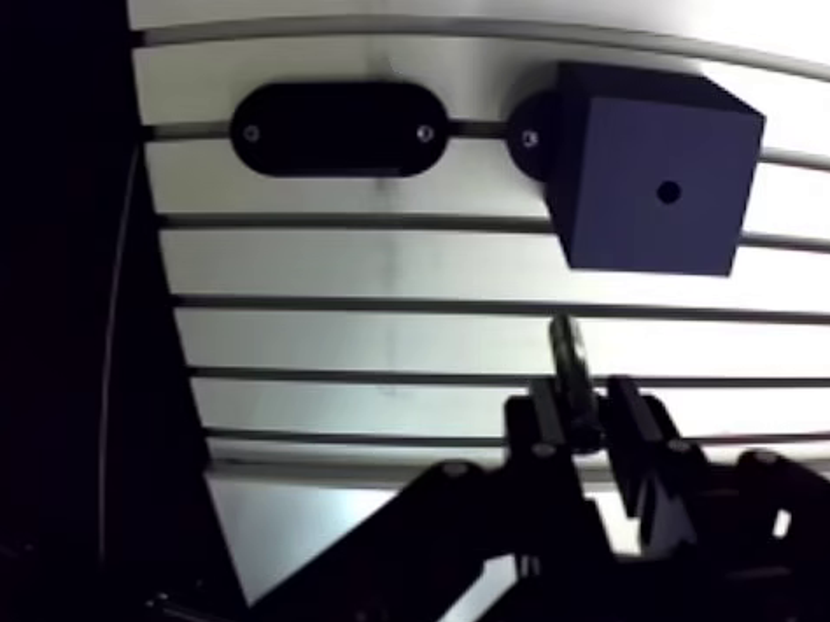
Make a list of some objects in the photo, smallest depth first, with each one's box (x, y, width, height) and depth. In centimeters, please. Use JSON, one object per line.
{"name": "dark blue box", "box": [546, 63, 219, 212], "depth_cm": 25.2}
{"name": "black oval plate", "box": [229, 82, 221, 95], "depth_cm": 29.5}

